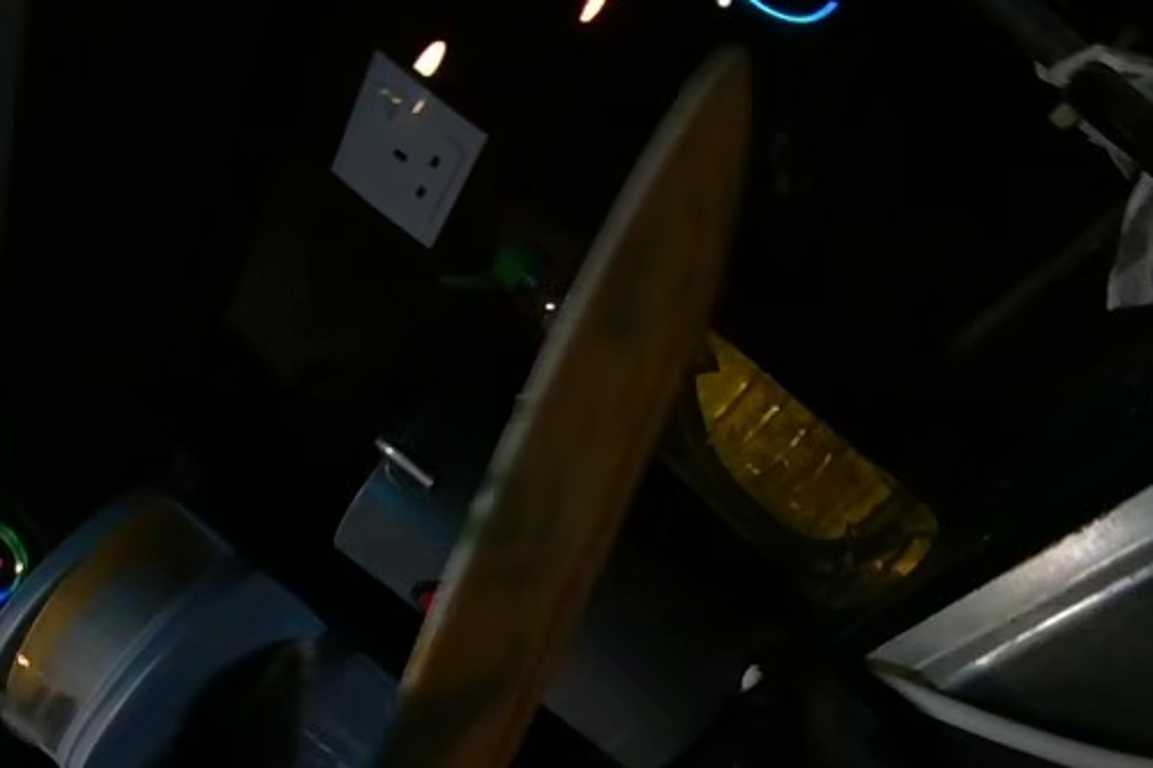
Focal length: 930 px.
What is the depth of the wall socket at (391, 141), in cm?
57.0
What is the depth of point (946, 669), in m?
0.423
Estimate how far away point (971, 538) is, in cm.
42.9
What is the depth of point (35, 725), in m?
0.684
